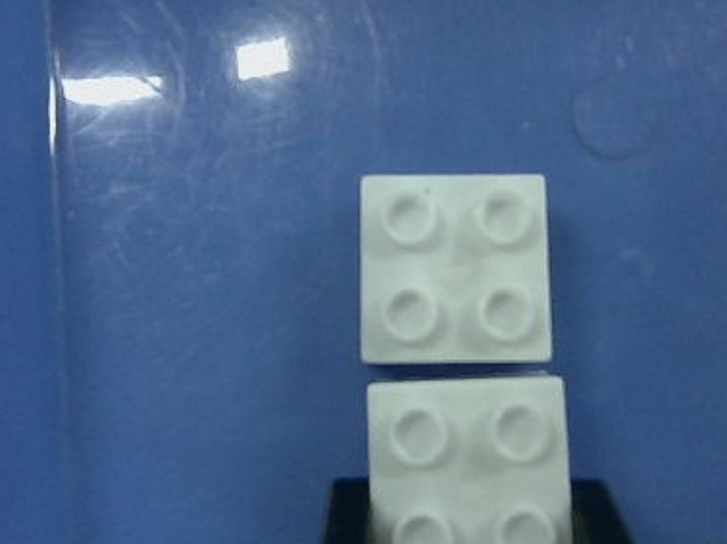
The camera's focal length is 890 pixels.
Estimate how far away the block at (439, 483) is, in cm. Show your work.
Actual size ~ 3.2 cm
Endpoints: (369, 486), (567, 478)
Apparent size = sqrt((567 - 369)**2 + (486 - 478)**2) = 198 px
Distance from the camera = focal length * actual size / apparent size = 890 * 3.2 / 198 = 14.4 cm
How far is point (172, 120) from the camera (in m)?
0.173
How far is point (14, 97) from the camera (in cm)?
16.6
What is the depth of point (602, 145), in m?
0.173
